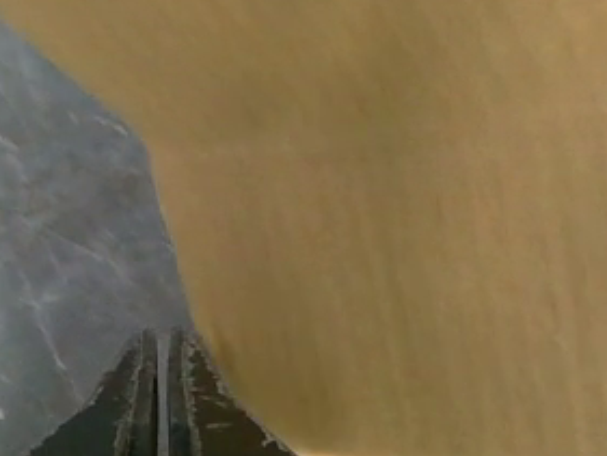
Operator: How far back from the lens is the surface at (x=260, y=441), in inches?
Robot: 3.8in or so.
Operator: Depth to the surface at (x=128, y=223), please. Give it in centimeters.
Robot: That's 25.6cm.
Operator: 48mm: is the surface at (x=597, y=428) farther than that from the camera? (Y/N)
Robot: Y
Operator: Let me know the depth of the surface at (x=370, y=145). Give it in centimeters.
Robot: Roughly 11.3cm from the viewpoint.
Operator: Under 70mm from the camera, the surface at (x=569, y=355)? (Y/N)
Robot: N
